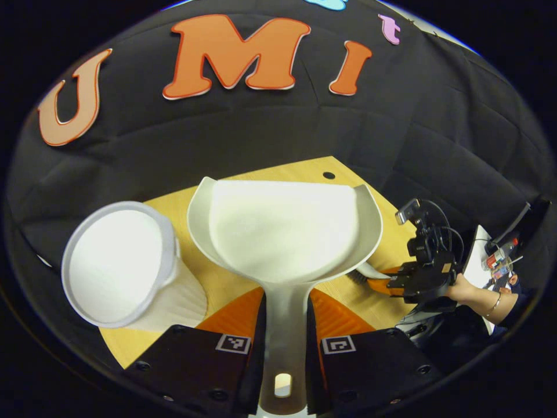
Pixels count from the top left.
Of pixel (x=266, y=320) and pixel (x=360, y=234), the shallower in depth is pixel (x=266, y=320).
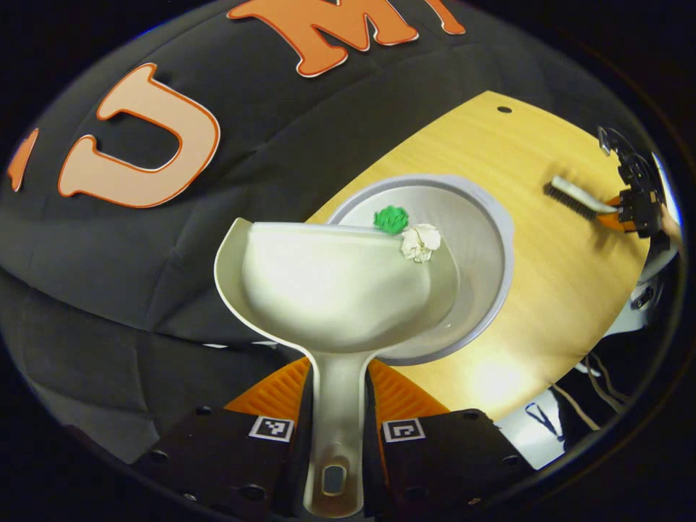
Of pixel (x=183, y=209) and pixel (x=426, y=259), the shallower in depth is pixel (x=426, y=259).
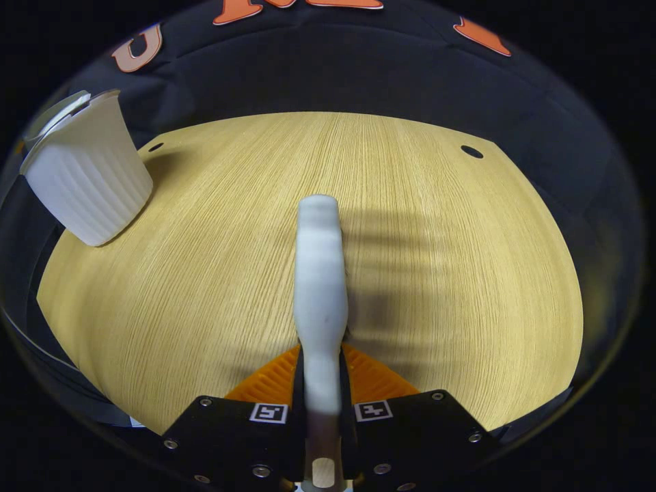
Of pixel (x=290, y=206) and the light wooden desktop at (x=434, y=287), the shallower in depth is the light wooden desktop at (x=434, y=287).
